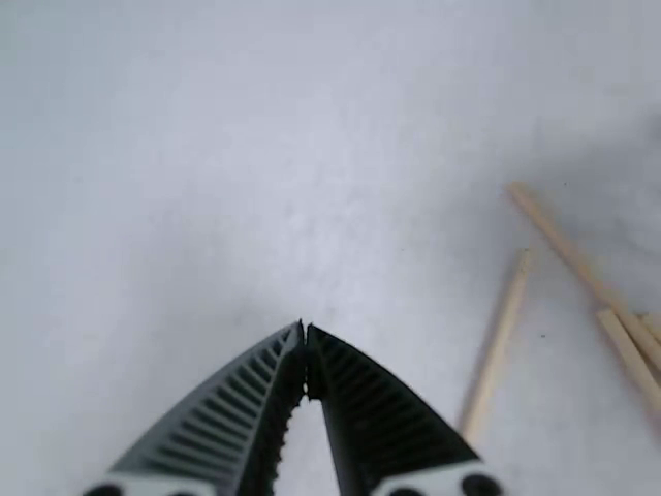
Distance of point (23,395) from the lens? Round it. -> 7 in.
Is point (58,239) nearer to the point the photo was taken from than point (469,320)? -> No.
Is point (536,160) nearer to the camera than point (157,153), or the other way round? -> Point (536,160).
